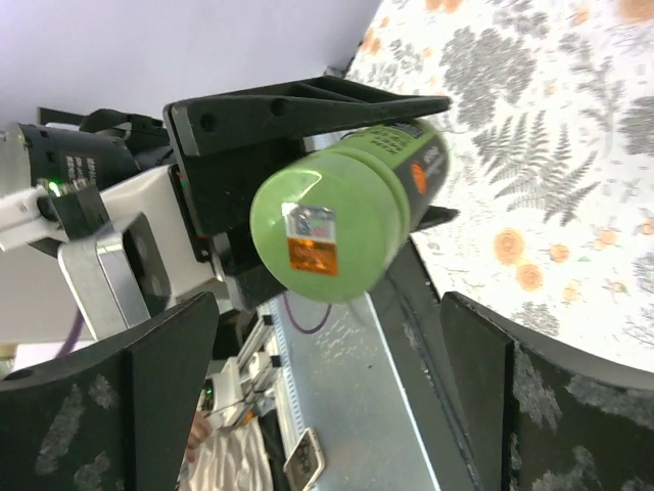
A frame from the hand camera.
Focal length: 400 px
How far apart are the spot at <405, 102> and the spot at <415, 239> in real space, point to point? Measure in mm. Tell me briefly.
Just about 382 millimetres.

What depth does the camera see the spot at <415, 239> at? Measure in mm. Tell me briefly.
It's 554 millimetres away.

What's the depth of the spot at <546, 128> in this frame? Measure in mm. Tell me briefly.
About 395 millimetres.

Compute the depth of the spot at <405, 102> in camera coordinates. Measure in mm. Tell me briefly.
I'd estimate 184 millimetres.

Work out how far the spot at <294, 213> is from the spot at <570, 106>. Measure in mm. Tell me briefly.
That's roughly 364 millimetres.

